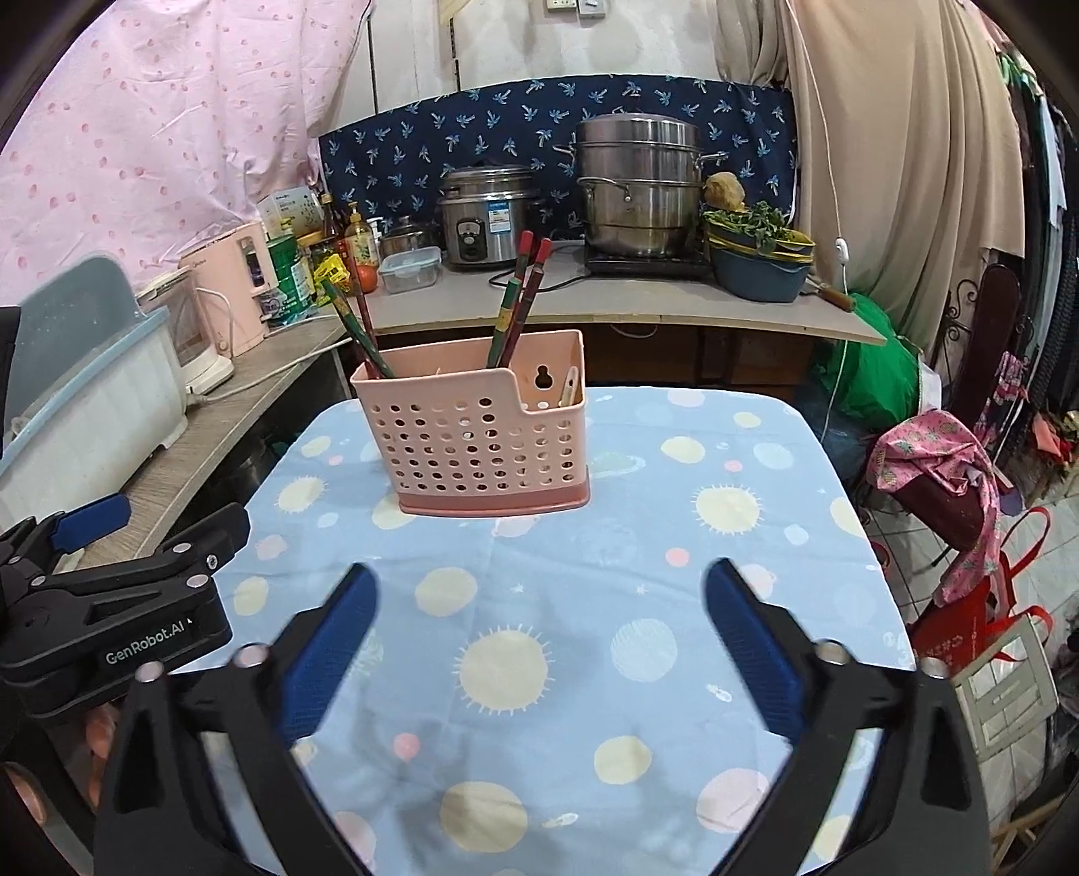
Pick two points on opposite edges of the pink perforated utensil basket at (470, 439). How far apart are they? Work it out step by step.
Real size ≈ 16.0 cm
Opposite edges: (464, 339), (482, 516)
Size in pixels = sqrt((482 - 464)^2 + (516 - 339)^2) = 178 px
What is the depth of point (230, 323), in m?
0.543
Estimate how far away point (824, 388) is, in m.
0.837
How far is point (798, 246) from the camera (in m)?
0.615
